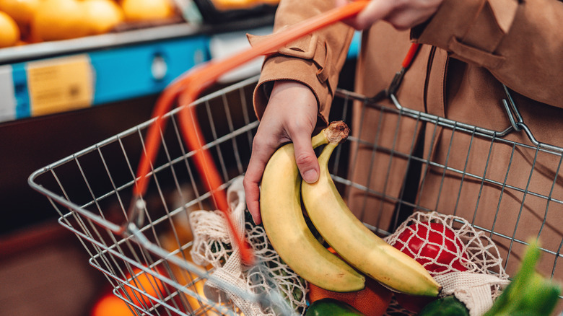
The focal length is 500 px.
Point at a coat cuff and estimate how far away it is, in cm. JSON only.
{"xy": [298, 70], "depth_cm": 58.1}
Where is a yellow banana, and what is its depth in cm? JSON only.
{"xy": [296, 226], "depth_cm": 52.0}
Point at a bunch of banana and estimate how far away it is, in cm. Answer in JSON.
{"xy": [330, 229], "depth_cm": 51.9}
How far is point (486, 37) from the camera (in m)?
0.48
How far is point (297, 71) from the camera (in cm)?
58.0
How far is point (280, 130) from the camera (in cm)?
55.5
